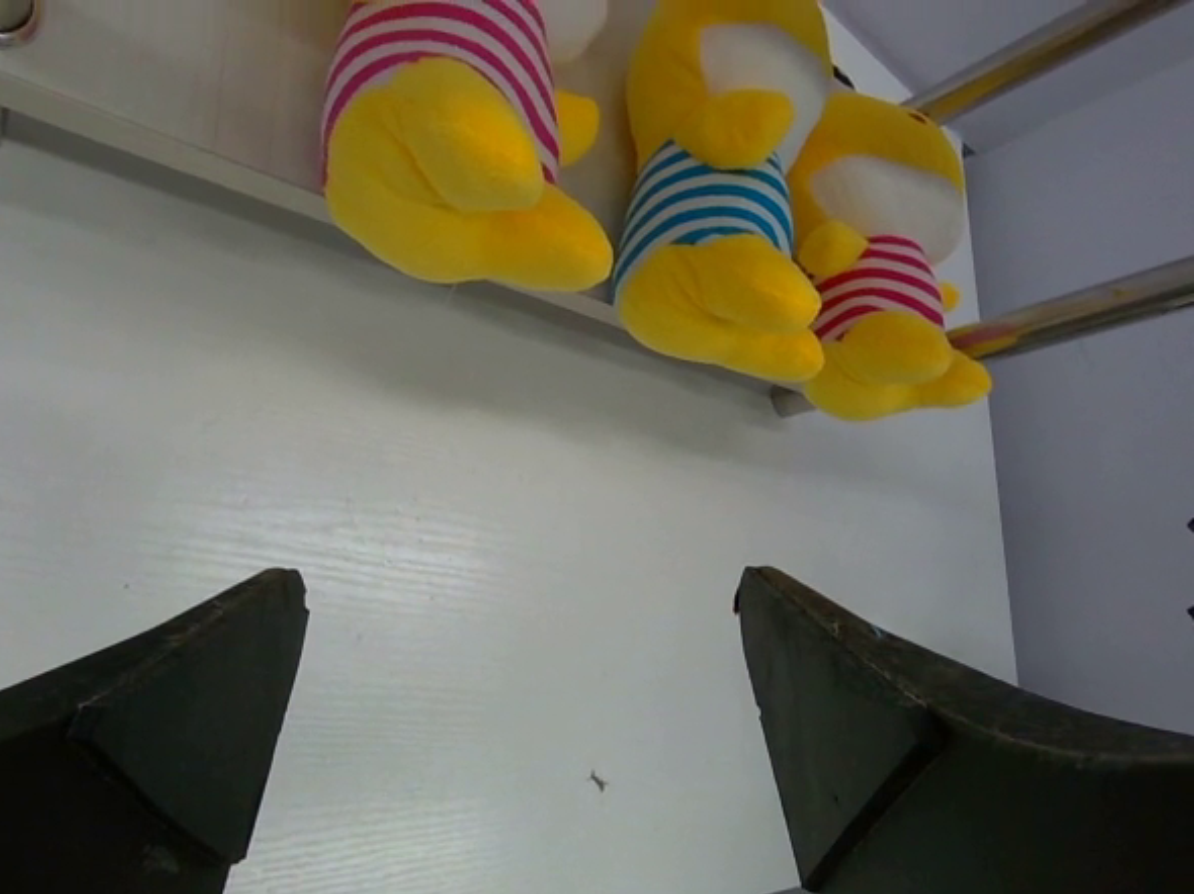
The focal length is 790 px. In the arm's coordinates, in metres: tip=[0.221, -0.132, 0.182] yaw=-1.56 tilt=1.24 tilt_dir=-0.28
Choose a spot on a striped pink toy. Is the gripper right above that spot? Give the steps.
Striped pink toy: at (490, 35)
Going straight down, the gripper lands at: (221, 636)
Gap right in the picture ~ 0.018 m
Gap up in the picture ~ 0.167 m
Picture right, in the arm's axes = (cos(yaw), sin(yaw)) = (cos(-1.56), sin(-1.56)) = (0.011, -1.000)
Picture up, in the arm's axes = (-sin(yaw), cos(yaw)) = (1.000, 0.011)
Move = gap right * picture right + gap up * picture up = 0.018 * (0.011, -1.000) + 0.167 * (1.000, 0.011) = (0.167, -0.016) m
Target = tip + move = (0.221, -0.132) + (0.167, -0.016) = (0.388, -0.148) m
Distance to move = sqrt(0.167**2 + (-0.016)**2) = 0.168 m
Lined up (within 0.02 m)? 0.168 >= 0.02, so no
